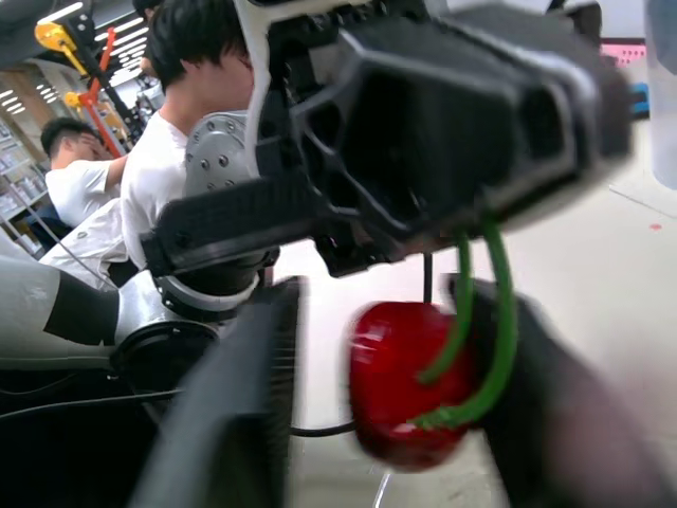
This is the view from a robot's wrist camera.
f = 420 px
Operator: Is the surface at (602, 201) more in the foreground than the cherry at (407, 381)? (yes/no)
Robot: No.
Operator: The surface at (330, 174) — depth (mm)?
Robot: Roughly 71 mm.
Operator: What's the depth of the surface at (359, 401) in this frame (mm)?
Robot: Roughly 72 mm.
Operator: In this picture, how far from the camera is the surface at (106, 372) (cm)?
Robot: Roughly 27.6 cm.
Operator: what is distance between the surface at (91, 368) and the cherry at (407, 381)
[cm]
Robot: Roughly 26.9 cm.
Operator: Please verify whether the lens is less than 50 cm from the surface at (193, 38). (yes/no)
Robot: No.
